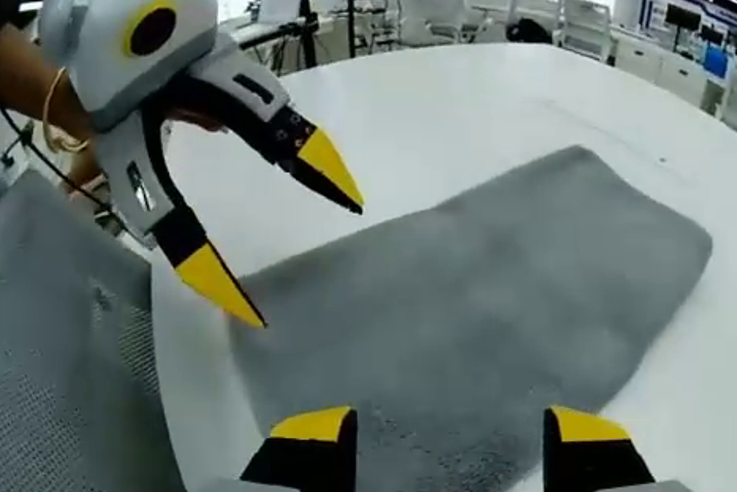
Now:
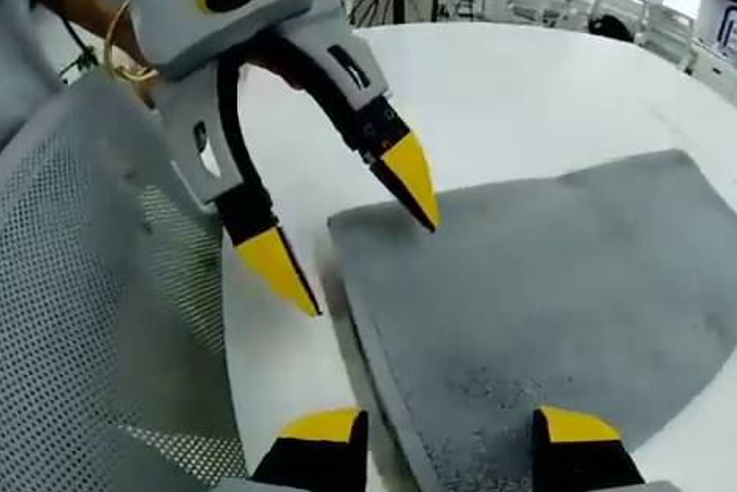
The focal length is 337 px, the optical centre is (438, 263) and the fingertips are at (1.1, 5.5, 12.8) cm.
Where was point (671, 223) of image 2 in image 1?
[573, 227]
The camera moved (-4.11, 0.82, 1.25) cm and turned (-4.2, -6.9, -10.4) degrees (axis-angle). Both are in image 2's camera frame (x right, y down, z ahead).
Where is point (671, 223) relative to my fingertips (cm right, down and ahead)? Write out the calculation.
In image 1: (573, 227)
Lens distortion: too large to triangulate
Depth by eye ~ 22.5 cm
Right of the camera ~ 19.0 cm
Down from the camera ~ -3.3 cm
Offset = (right, down, depth) - fingertips = (19.0, -3.3, 22.5) - (1.1, 5.5, 12.8) = (17.9, -8.8, 9.7) cm
If I closed now, would that point be between the fingertips? no
